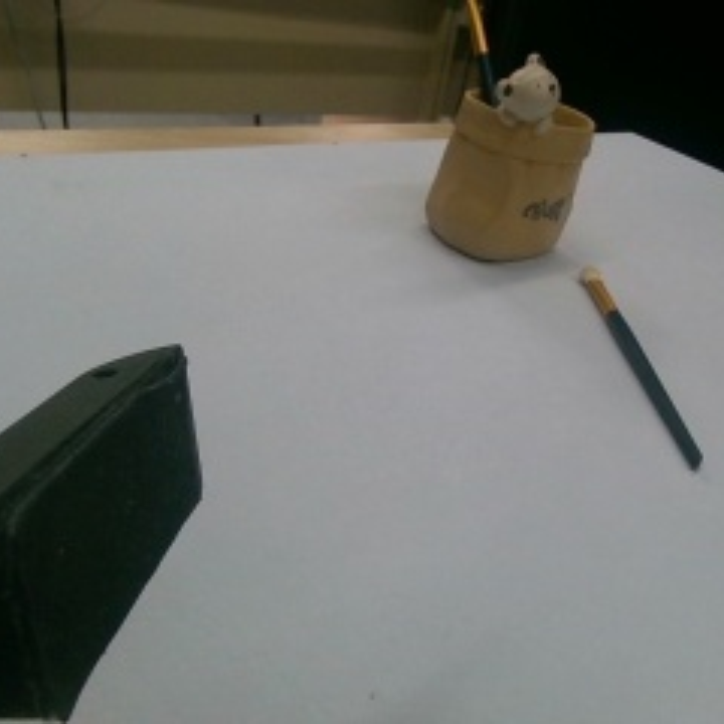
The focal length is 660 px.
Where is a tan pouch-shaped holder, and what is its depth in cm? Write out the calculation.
Location: (499, 200)
Endpoints: (481, 256), (525, 125)
Span in pixels = √((525 − 481)² + (256 − 125)²) = 138 px
Actual span ≈ 7.1 cm
Distance = focal length × actual span / span in pixels = 660 × 7.1 / 138 = 34.0 cm
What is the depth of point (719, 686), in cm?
17.6
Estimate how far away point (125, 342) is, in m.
0.238
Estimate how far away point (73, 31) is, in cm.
131.1
